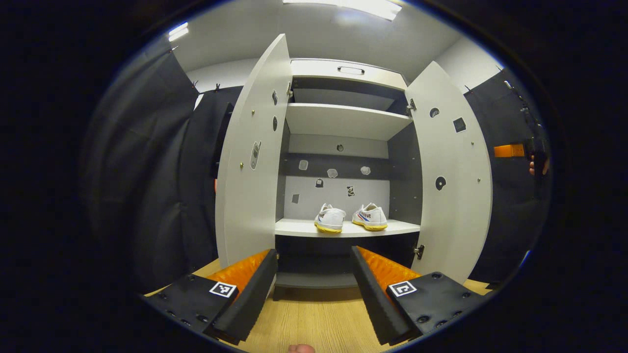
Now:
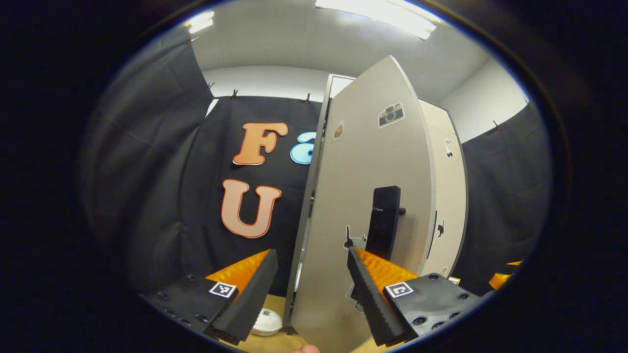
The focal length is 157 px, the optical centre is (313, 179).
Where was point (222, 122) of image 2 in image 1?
[208, 112]
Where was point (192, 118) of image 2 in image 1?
[182, 112]
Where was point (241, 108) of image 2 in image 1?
[224, 98]
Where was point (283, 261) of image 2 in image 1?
hidden
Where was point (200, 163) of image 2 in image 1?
[194, 151]
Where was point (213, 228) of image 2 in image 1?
[209, 206]
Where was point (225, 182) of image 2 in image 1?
hidden
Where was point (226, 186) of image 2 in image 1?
hidden
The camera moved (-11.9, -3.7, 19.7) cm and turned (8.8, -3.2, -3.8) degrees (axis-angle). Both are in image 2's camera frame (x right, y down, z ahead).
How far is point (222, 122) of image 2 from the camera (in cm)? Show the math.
In image 1: (208, 112)
Lens distortion: too large to triangulate
Depth ≈ 83.8 cm
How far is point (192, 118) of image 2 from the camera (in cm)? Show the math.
In image 1: (182, 112)
Lens distortion: too large to triangulate
Depth ≈ 66.3 cm
